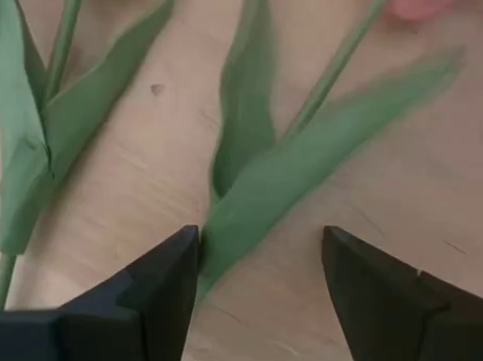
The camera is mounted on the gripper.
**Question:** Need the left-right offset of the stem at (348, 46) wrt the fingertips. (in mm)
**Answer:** right 26

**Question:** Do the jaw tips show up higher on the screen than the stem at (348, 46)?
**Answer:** no

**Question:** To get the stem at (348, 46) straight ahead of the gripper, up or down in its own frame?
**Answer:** up

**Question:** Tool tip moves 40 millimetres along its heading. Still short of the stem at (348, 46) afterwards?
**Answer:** no

